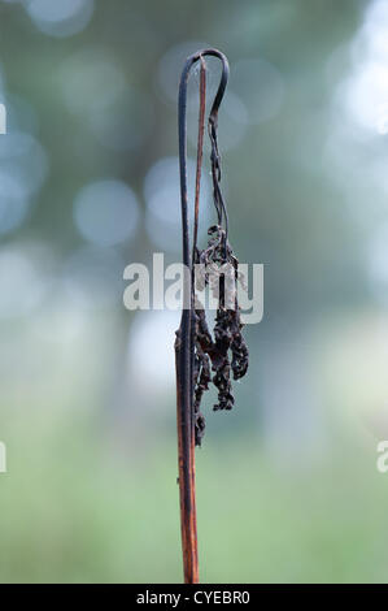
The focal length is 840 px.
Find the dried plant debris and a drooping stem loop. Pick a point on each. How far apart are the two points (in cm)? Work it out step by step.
Dried plant debris: pixel (225, 326), depth ~ 29.5 cm
Drooping stem loop: pixel (187, 302), depth ~ 28.6 cm
Difference in the image plane ~ 1.6 cm
Depth difference = 29.5 - 28.6 = 0.9 cm
Distance = sqrt(difference in the image plane**2 + depth difference**2) = sqrt(1.6**2 + 0.9**2) = 1.8 cm
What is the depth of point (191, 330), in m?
0.284
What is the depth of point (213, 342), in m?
0.293
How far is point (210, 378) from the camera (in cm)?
29.2
